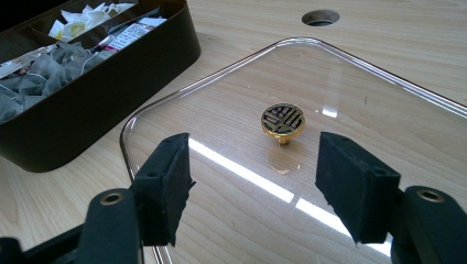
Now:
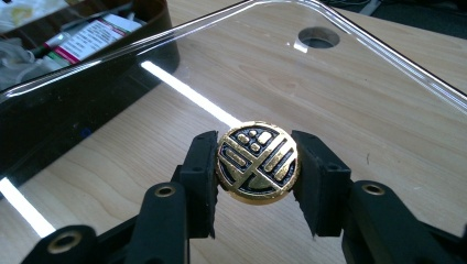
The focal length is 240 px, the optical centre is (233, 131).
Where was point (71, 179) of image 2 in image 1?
[123, 141]
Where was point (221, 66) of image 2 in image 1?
[236, 50]
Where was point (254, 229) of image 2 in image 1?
[270, 159]
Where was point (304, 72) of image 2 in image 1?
[308, 45]
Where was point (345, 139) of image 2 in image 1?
[346, 89]
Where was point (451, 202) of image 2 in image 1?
[443, 125]
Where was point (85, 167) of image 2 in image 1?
[132, 132]
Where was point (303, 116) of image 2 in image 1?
[308, 77]
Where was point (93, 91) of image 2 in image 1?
[135, 73]
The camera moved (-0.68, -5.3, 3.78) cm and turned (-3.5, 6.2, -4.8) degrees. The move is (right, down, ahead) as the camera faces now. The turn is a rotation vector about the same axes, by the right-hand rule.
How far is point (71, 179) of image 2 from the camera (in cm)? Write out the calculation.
In image 1: (123, 141)
Lens distortion: small
Corrected for the turn = (123, 141) rotated by (3.5, -6.2, 4.8) degrees = (90, 116)
Shift in y = 116 - 179 = -63 px
Pixels from centre = 116 - 131 = -15 px
Depth = (focal length * move down - pixels from centre * move ahead) / shift = (240 * (-5.3) - (-15) * 3.78) / (-63) = (-1272 - (-56.7)) / (-63) = -1215.3 / (-63) = 19.3 cm
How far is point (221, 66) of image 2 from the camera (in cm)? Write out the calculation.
In image 1: (236, 50)
Lens distortion: small
Corrected for the turn = (236, 50) rotated by (3.5, -6.2, 4.8) degrees = (217, 32)
Shift in y = 32 - 66 = -34 px
Pixels from centre = 32 - 131 = -99 px
Depth = (focal length * move down - pixels from centre * move ahead) / shift = (240 * (-5.3) - (-99) * 3.78) / (-34) = (-1272 - (-374.22)) / (-34) = -897.78 / (-34) = 26.4 cm
